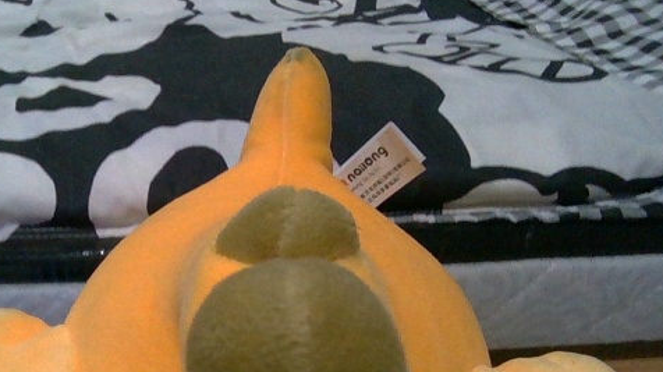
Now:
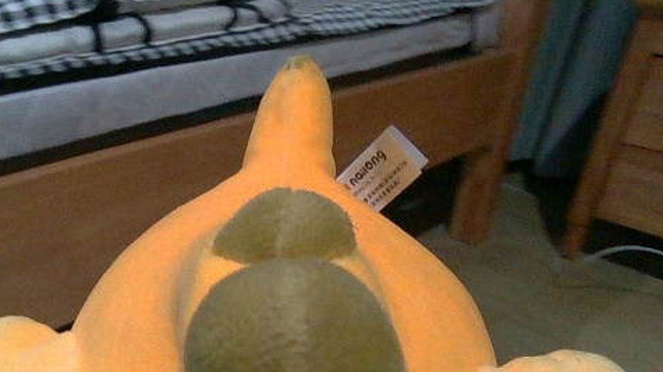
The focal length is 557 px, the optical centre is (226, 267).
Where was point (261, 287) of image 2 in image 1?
moved
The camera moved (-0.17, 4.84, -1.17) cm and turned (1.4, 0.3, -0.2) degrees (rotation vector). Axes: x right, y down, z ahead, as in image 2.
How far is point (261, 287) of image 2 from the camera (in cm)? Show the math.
Same point in image 1: it moved, so can't triangulate
Estimated depth ≈ 6.5 cm
